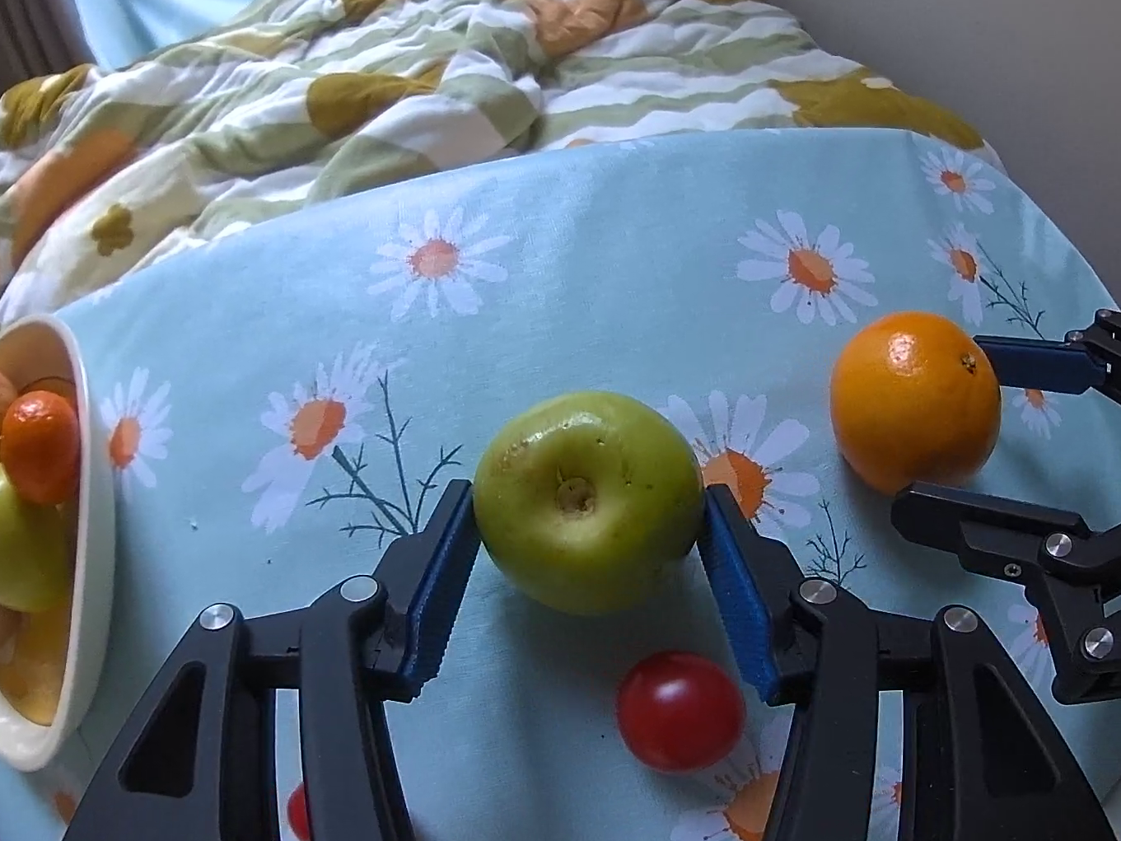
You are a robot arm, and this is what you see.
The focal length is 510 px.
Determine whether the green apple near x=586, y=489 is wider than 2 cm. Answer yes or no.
Yes
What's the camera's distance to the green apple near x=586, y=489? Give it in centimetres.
Around 9.7 cm
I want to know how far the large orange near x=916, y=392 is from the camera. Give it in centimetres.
Around 11.5 cm
